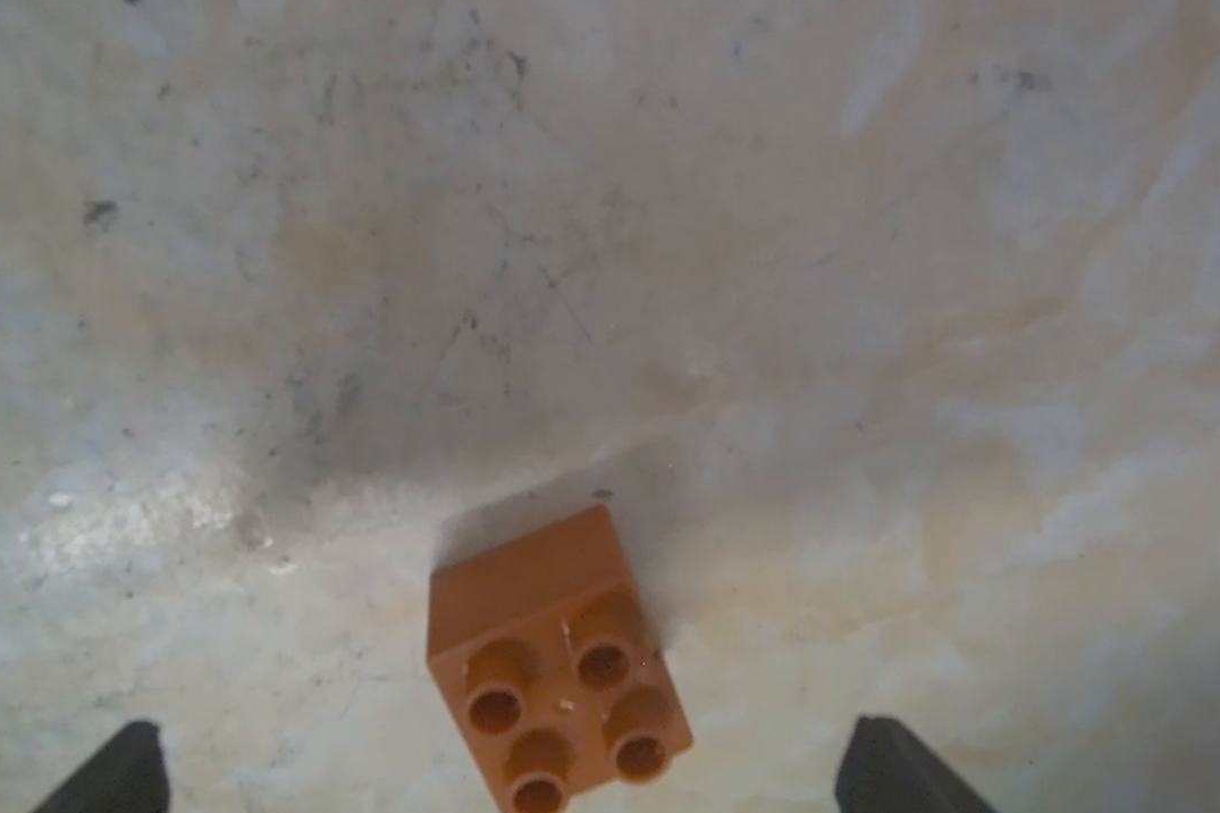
open gripper how much for the orange-brown brick, in m?
Answer:
Approximately 0.030 m.
How far does the orange-brown brick lie from the point of view of this shot, in m?
Answer:
The depth is 0.110 m.
